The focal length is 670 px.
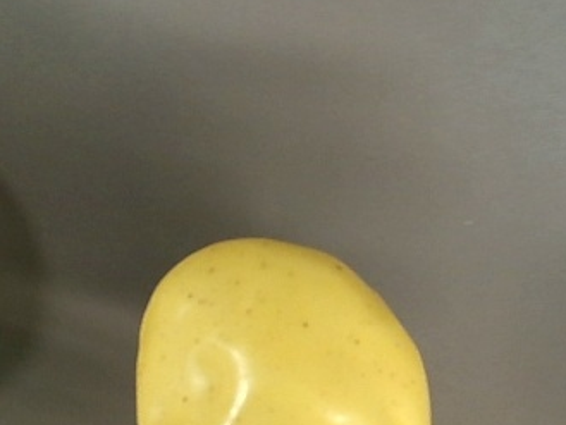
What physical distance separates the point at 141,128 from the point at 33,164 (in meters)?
0.07

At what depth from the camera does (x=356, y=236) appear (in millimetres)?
345

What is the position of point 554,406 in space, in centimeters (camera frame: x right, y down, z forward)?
(14.6, 10.4, 34.0)

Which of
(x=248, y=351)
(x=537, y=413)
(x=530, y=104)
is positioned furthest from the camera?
(x=537, y=413)

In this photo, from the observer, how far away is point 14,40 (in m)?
0.36

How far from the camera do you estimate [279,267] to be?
0.451 ft

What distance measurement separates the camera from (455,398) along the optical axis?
13.82 inches

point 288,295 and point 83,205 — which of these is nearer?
point 288,295

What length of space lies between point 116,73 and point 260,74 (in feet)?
0.25

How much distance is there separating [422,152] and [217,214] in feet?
0.36

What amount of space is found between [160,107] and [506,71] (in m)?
0.17

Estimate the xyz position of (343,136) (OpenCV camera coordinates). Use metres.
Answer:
(0.030, -0.037, 0.336)

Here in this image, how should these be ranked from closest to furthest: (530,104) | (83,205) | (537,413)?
(530,104) < (537,413) < (83,205)

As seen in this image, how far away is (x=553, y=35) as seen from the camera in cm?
30.7

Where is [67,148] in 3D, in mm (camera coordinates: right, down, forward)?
(-113, -33, 367)

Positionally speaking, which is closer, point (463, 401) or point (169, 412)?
point (169, 412)

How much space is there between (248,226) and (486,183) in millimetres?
124

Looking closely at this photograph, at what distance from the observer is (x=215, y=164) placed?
35.2cm

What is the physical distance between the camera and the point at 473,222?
1.085 feet

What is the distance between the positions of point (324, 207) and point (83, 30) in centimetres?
15.1

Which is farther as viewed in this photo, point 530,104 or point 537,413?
point 537,413

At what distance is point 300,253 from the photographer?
0.14 meters

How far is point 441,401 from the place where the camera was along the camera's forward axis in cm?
35.3
